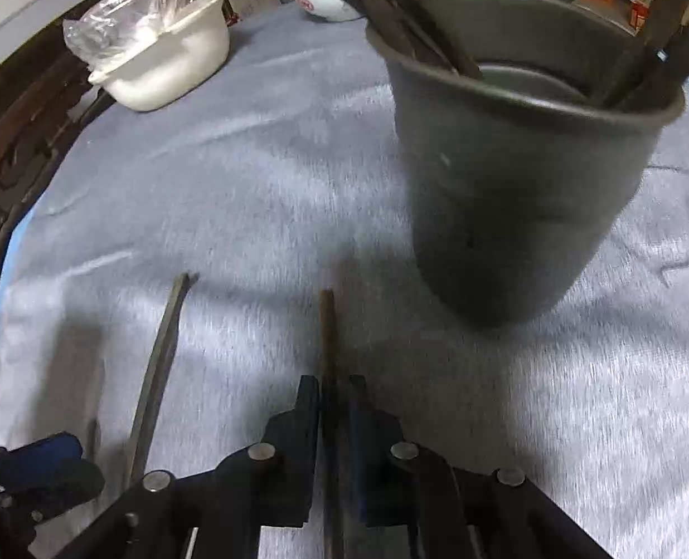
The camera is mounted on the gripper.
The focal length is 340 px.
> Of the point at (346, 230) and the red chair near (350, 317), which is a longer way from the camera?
Not found.
> Which of the point at (54, 359) and the point at (582, 81) is the camera farther from?
point at (54, 359)
> Tell me how far into the scene the dark grey holder cup near (517, 181) sits, measured from the camera. Use mm. A rough figure will do. Digits only.
62
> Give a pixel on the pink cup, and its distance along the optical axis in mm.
Not visible.
> Depth-wise, the point at (142, 250) or the point at (407, 476): which comes first?
point at (407, 476)
